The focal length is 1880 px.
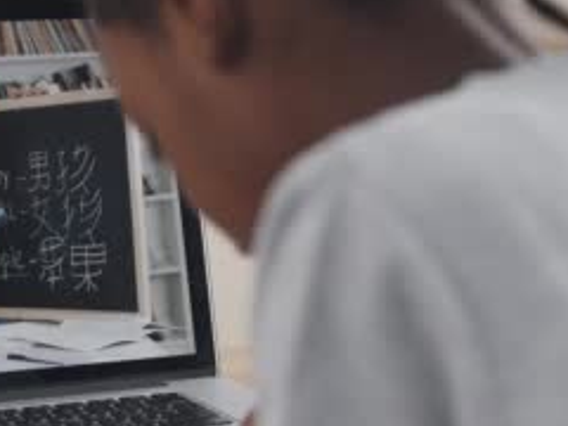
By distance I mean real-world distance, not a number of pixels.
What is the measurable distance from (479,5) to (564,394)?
0.18 meters

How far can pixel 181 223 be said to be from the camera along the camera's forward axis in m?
1.29

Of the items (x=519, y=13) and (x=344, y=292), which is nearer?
(x=344, y=292)

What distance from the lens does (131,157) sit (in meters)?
1.27

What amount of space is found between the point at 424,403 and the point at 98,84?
0.75 m

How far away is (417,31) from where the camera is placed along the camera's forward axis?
0.66 metres

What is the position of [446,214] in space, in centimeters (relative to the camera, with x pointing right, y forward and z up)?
(5, 56, 0)

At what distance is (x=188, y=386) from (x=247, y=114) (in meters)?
0.62

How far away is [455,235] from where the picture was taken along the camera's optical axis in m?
0.56

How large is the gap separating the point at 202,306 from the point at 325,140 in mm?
637

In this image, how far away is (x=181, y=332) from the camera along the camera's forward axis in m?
1.29

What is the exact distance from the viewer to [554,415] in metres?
0.55

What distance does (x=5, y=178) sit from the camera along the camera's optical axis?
1232mm

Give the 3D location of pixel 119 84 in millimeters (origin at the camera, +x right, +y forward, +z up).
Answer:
(-65, 740, 51)

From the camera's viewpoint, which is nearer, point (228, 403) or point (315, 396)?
point (315, 396)

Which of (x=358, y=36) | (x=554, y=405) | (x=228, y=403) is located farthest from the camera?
(x=228, y=403)

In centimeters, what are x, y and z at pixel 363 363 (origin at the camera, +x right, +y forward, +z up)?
(2, 56, -4)

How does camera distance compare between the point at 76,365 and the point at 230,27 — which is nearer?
the point at 230,27

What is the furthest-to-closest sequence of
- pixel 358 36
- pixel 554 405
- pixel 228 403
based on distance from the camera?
pixel 228 403, pixel 358 36, pixel 554 405

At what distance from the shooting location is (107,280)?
49.6 inches

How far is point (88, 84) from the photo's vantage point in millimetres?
1271

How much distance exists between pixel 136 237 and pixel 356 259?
0.72m

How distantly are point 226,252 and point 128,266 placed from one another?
52cm
